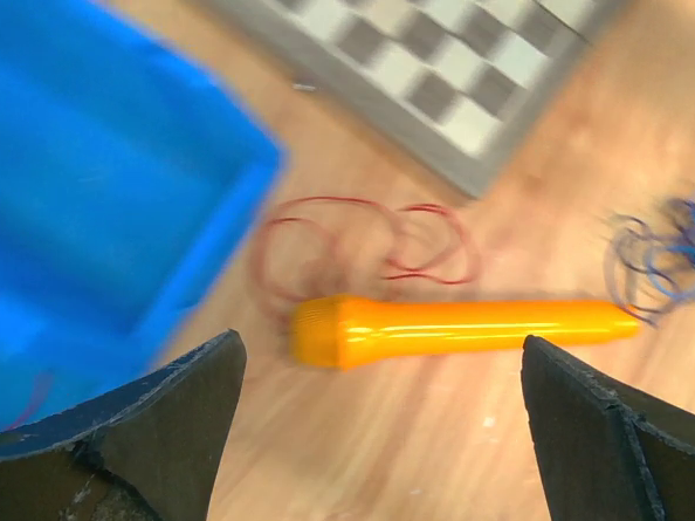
Query: If someone blew on the chequered wooden board at 456,59 from the side facing away from the middle of the photo, which way would it drift in the image, right or left?
Result: Left
Query: Sorting the image centre and the chequered wooden board at 456,59 by x descending, which comes first, the centre or the object?
Result: The object
